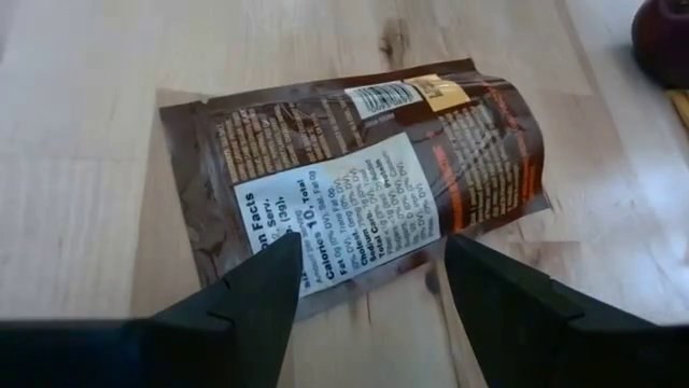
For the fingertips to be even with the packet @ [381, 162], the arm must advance 0.6 in.
